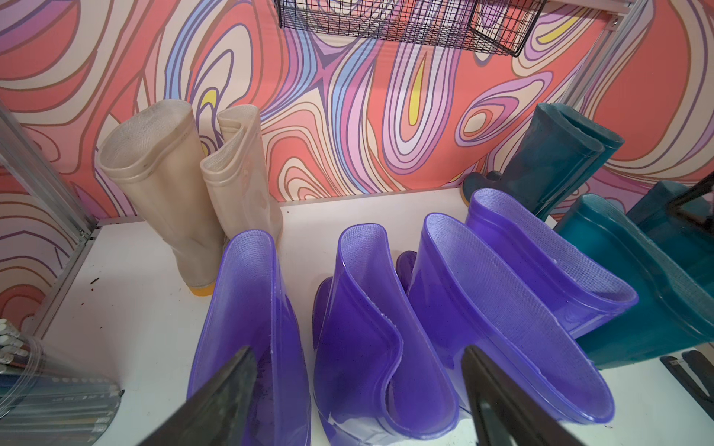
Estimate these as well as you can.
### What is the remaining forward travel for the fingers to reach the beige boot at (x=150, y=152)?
20.4 cm.

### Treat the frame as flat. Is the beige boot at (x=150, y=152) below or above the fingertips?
Above.

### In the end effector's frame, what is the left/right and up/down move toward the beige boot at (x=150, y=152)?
Left: 22.1 cm, up: 2.8 cm.

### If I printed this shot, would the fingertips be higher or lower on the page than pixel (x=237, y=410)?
Higher.

